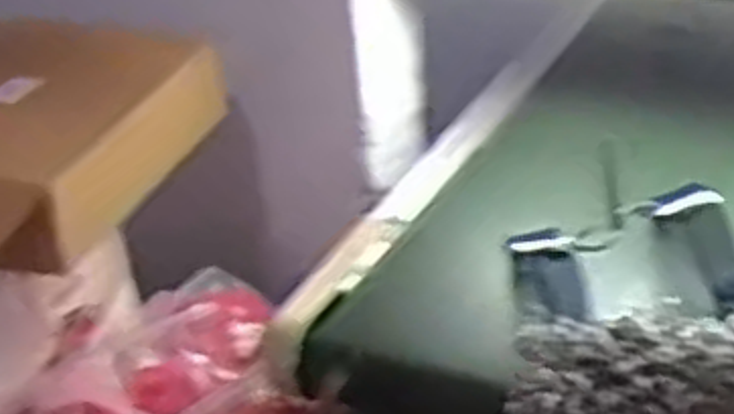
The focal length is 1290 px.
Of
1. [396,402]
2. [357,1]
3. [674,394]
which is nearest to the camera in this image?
[674,394]

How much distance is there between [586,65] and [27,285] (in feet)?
2.083

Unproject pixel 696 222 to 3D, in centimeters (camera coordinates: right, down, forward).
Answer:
(28.0, 1.3, 109.5)

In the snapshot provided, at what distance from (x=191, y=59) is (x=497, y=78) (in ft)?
1.126

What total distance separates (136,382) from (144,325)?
10.1 centimetres

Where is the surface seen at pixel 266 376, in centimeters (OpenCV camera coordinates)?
(-9.6, 16.2, 124.0)

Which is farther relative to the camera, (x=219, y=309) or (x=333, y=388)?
(x=219, y=309)

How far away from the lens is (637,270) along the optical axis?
110.4 centimetres

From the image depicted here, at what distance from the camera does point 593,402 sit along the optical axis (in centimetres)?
69.3

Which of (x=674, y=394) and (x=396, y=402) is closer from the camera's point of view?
(x=674, y=394)

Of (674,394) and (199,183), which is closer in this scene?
(674,394)

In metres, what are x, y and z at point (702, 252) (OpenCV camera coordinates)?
(0.286, 0.039, 1.096)

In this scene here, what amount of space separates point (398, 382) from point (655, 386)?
0.444 meters

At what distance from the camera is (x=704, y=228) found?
3.597 feet

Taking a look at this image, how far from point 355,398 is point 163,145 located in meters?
0.346

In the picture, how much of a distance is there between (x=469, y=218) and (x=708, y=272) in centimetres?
23.6

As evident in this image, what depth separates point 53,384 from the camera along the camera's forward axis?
1244mm

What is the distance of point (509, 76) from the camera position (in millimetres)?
1432

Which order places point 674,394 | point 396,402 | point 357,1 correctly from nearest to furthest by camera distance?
point 674,394 < point 396,402 < point 357,1

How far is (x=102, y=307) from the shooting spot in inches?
51.47

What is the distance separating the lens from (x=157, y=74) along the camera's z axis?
130.7 cm

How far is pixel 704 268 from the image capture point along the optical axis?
1100 mm

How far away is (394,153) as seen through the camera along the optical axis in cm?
147.1
